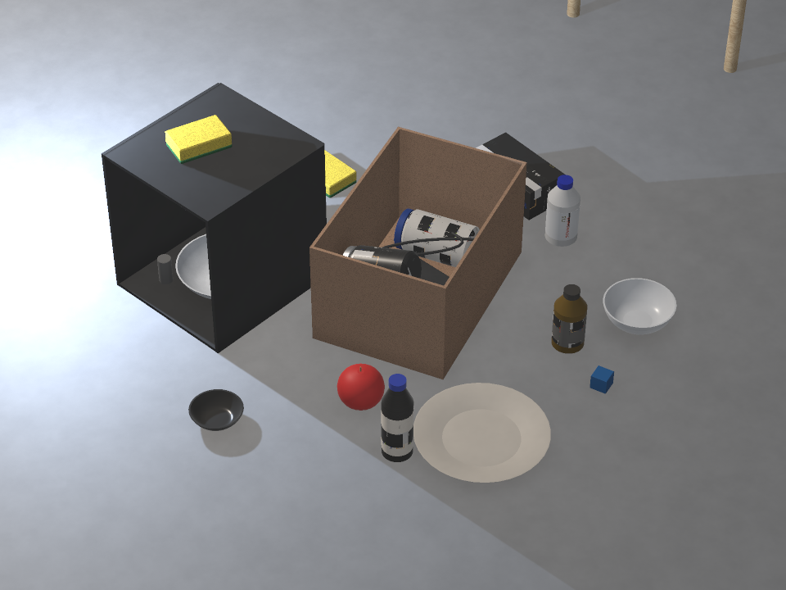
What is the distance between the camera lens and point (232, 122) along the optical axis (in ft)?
12.122

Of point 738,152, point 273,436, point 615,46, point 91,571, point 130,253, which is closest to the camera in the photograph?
point 91,571

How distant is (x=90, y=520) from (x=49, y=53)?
134.6 cm

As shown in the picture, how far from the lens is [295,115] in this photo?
13.859 ft

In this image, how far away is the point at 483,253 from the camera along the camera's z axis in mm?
3664

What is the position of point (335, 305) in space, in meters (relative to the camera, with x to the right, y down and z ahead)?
(-0.103, 0.018, 3.650)

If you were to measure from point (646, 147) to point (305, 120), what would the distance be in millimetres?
701

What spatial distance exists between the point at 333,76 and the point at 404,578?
4.515 ft

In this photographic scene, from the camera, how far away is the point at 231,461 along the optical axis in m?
3.505

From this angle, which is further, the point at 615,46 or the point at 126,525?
the point at 615,46

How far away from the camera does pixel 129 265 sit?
3830 mm

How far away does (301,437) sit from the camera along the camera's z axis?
354.7cm

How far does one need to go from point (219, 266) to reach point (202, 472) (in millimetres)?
364

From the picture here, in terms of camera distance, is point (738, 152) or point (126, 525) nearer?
point (126, 525)

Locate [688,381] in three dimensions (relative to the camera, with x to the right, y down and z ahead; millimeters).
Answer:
(528, 155, 3652)

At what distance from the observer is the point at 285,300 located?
3.787 m

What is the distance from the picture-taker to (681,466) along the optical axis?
349.9cm
